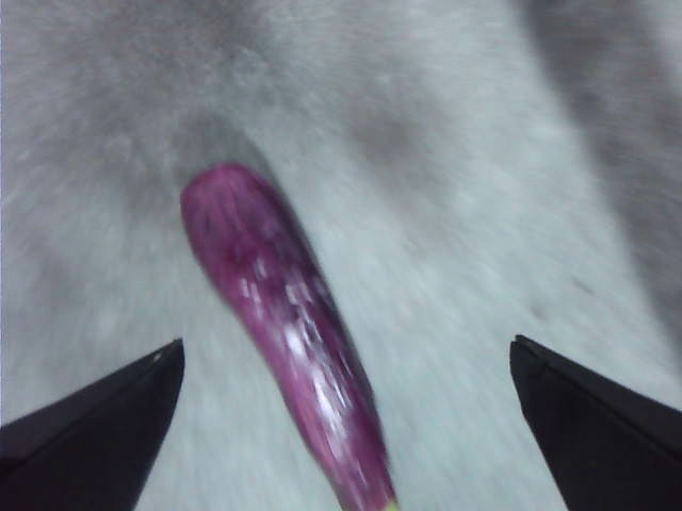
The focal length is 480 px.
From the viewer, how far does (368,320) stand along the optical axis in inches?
8.53

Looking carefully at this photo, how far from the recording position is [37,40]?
7.55 inches

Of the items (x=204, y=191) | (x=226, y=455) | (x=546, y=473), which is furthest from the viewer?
(x=546, y=473)

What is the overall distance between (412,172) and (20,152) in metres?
0.161

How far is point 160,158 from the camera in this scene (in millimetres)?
200

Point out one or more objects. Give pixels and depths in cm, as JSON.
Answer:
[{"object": "eggplant", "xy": [281, 330], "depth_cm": 17.6}]

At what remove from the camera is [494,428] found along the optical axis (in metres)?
0.228

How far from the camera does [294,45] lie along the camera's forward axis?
0.207 m

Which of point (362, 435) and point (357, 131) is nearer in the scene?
point (362, 435)

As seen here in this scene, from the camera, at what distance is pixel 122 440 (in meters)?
0.100

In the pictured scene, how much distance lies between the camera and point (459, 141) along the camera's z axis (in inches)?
8.66

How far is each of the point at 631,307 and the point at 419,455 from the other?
12.4 centimetres

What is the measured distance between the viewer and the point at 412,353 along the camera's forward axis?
0.723 feet

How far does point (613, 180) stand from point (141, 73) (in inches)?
8.50

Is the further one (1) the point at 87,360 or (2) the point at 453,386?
(2) the point at 453,386

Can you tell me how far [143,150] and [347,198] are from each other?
3.41 inches

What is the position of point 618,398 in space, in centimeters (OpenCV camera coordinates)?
(5.2, 2.8, 9.5)

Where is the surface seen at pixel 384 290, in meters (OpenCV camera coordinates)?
(0.016, 0.015, 0.217)
